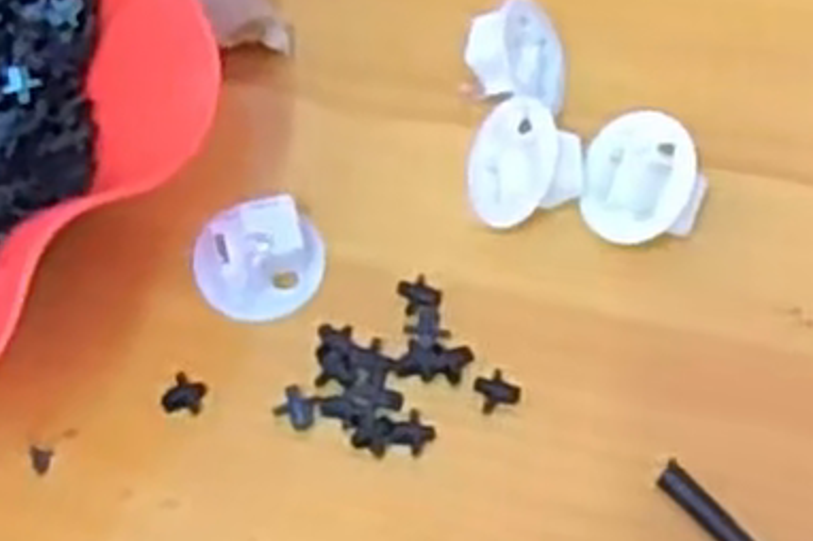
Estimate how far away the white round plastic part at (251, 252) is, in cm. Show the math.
Opposite edges: (191, 259), (326, 259)
Physical size ~ 3.3 cm
Apparent size = 326 - 191 = 135 px
Focal length ~ 1540 px
Distance = focal length * physical size / apparent size = 1540 * 3.3 / 135 = 37.6 cm
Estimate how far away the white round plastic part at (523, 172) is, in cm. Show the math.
Opposite edges: (515, 97), (515, 230)
Physical size ~ 3.3 cm
Apparent size = 230 - 97 = 133 px
Distance = focal length * physical size / apparent size = 1540 * 3.3 / 133 = 38.2 cm
